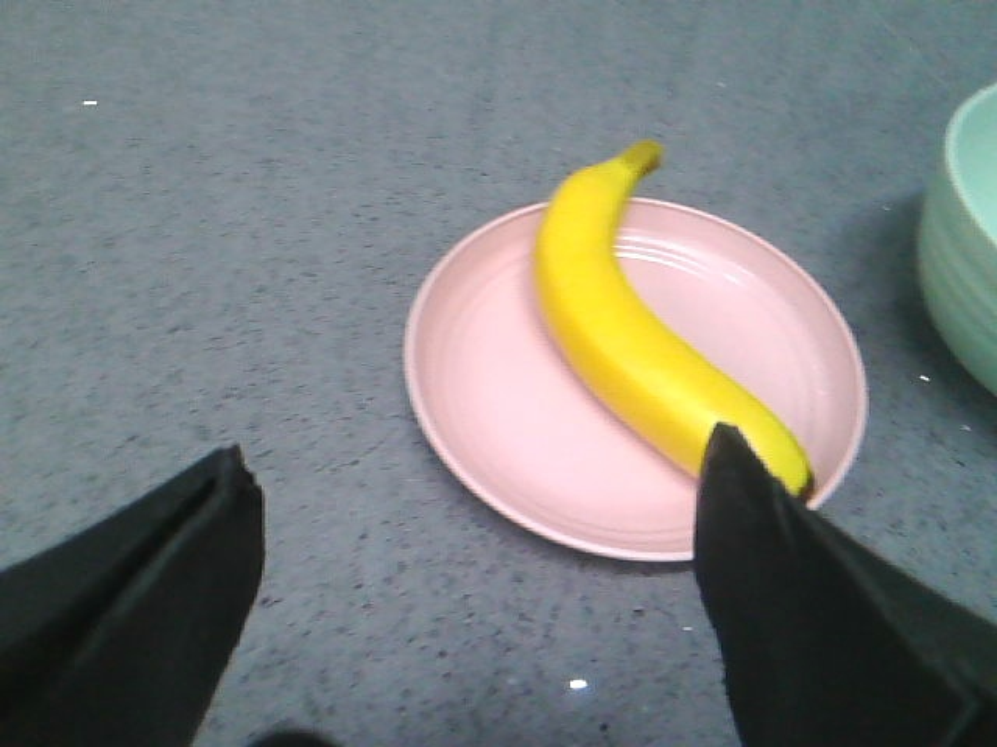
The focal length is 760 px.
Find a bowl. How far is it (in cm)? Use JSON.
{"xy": [957, 234], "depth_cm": 29.9}
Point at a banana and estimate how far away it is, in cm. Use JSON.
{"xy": [628, 357], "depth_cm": 31.1}
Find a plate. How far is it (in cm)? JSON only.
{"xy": [507, 416], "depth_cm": 33.2}
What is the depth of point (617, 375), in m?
0.311
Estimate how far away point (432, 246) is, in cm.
40.6
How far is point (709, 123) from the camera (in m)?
0.490
